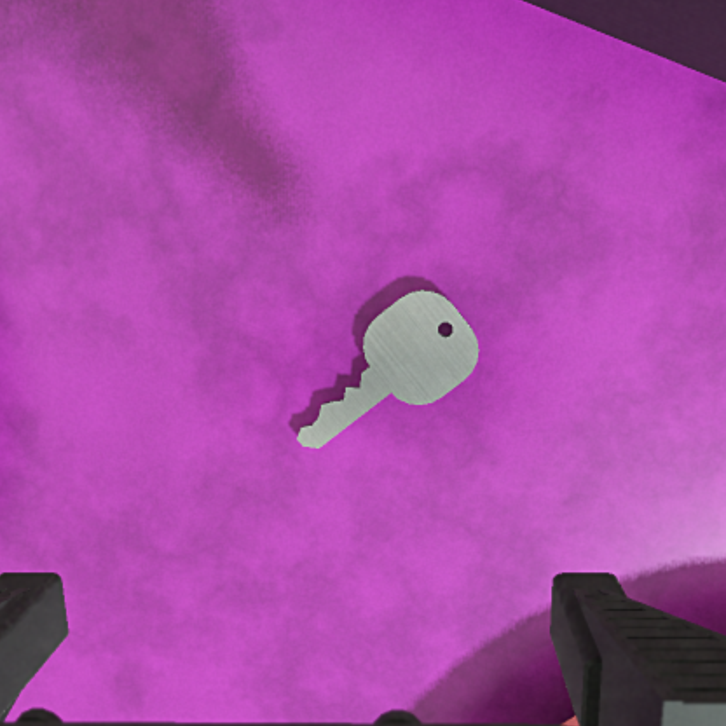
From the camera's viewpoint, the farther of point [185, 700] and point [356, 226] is point [185, 700].
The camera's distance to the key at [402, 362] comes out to 182 mm.
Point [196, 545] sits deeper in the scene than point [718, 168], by 33 mm.
